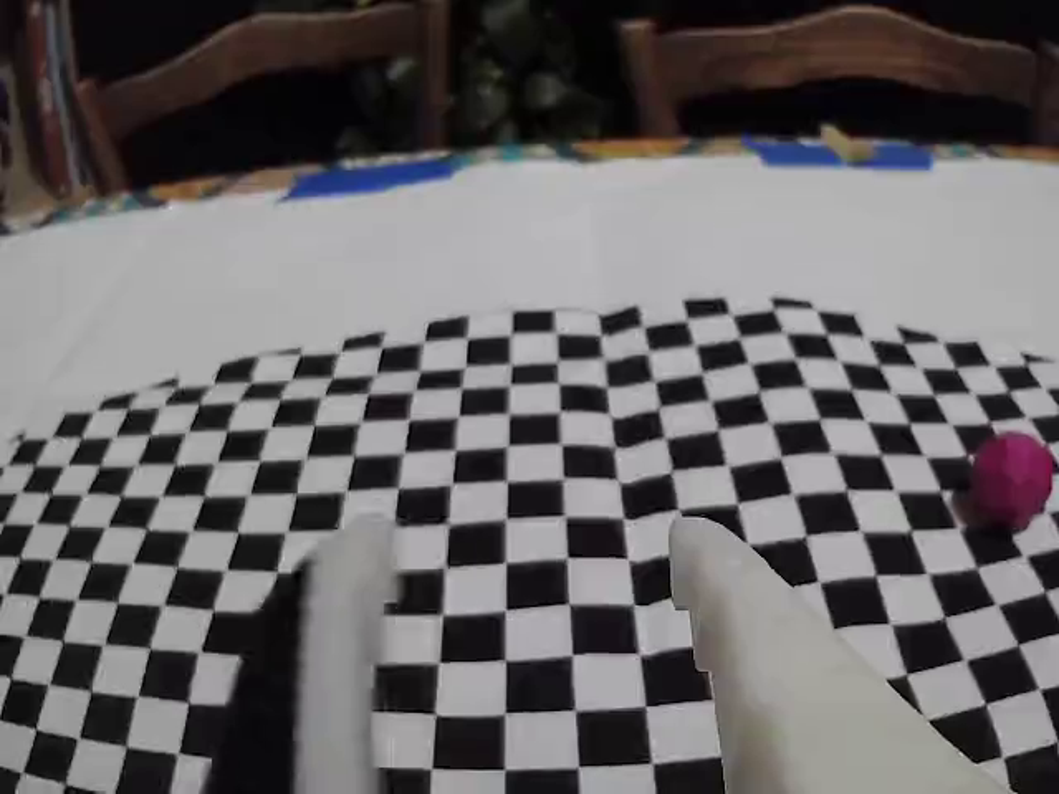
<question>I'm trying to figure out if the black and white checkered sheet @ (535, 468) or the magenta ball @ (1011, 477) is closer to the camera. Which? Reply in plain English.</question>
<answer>Between the black and white checkered sheet @ (535, 468) and the magenta ball @ (1011, 477), the one more in the foreground is the magenta ball.</answer>
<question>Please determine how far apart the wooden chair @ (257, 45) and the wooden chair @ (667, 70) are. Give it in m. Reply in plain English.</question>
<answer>A string stretched from the wooden chair @ (257, 45) to the wooden chair @ (667, 70) would measure 0.380 m.</answer>
